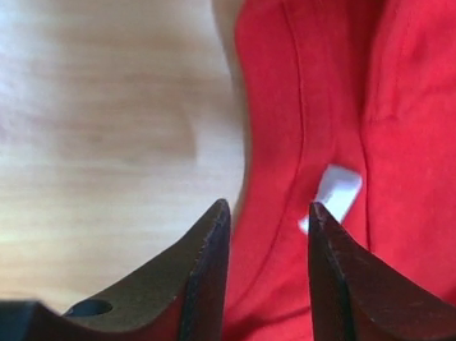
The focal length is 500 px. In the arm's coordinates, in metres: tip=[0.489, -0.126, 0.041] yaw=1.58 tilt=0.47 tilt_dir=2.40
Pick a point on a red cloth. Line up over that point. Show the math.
Red cloth: pixel (455, 24)
Where the gripper would land: (245, 174)
Error right in the image: about 0.063 m
Error up in the image: about 0.048 m
Image right, in the arm's axes = (cos(yaw), sin(yaw)) = (cos(1.58), sin(1.58)) = (-0.009, 1.000)
Image up, in the arm's axes = (-sin(yaw), cos(yaw)) = (-1.000, -0.009)
Move = error right * image right + error up * image up = 0.063 * (-0.009, 1.000) + 0.048 * (-1.000, -0.009) = (-0.049, 0.063) m
Goal = tip + move = (0.489, -0.126) + (-0.049, 0.063) = (0.440, -0.063) m
Length of the move = sqrt((-0.049)^2 + 0.063^2) = 0.080 m
Lined up before moving (within 0.02 m)? 0.080 >= 0.02, so no
